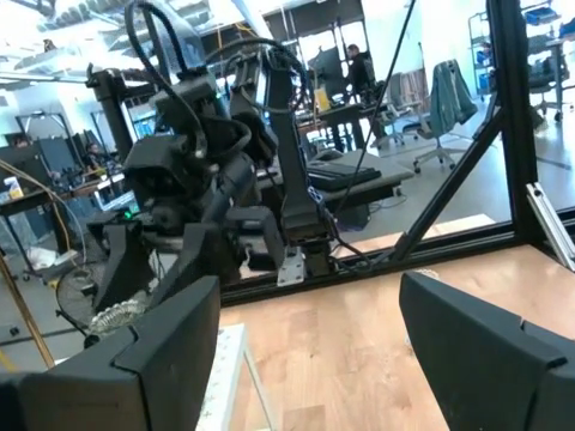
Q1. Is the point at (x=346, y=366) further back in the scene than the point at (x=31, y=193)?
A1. No.

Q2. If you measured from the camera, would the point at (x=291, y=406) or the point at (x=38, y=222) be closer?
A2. The point at (x=291, y=406).

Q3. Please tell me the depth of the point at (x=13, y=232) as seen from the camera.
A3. About 4.03 meters.

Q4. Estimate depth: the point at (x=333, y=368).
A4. About 0.50 meters.

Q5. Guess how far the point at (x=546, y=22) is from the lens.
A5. About 4.19 meters.

